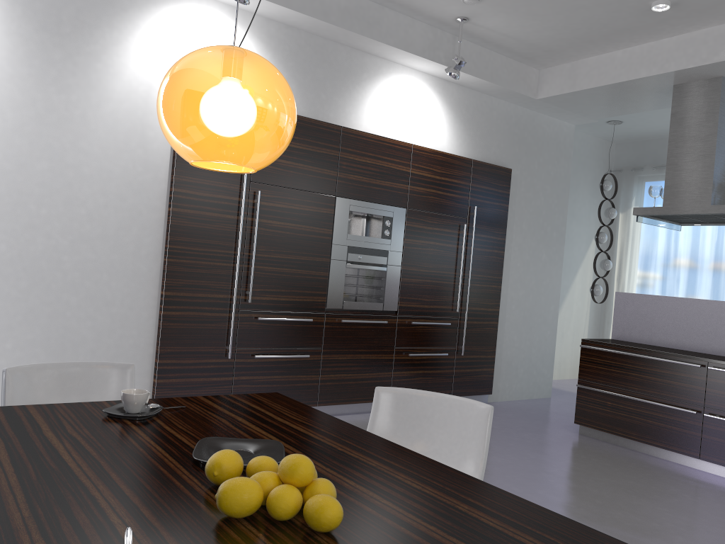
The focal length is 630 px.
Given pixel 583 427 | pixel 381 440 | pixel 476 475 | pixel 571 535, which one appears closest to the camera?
pixel 571 535

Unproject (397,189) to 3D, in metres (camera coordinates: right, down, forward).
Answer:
(0.32, -0.75, 5.74)

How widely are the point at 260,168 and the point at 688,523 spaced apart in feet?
11.1

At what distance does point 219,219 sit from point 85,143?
1.05 metres

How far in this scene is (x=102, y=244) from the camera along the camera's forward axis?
4309 mm

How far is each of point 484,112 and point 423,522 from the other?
5.70 meters

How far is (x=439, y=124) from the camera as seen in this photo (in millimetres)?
6087

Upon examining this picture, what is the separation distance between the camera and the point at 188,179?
4.58 metres

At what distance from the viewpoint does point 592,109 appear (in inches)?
262

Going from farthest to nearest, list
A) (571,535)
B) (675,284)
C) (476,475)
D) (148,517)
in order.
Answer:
(675,284) → (476,475) → (571,535) → (148,517)

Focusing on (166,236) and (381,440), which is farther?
(166,236)

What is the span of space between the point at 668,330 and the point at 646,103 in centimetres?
234

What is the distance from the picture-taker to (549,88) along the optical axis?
634cm

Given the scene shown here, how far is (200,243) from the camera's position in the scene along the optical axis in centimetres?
465

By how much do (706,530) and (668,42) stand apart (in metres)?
3.93

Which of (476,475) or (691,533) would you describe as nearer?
(476,475)

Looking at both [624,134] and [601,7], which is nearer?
[601,7]

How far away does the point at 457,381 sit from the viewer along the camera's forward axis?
250 inches

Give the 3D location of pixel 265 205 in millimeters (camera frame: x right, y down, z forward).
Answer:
(-769, -523, 4957)

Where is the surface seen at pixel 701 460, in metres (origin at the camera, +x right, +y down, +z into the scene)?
(2.59, 1.44, 4.78)

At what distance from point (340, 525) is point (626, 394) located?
15.2 feet

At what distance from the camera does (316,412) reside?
86.1 inches

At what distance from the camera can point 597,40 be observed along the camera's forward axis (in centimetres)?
556
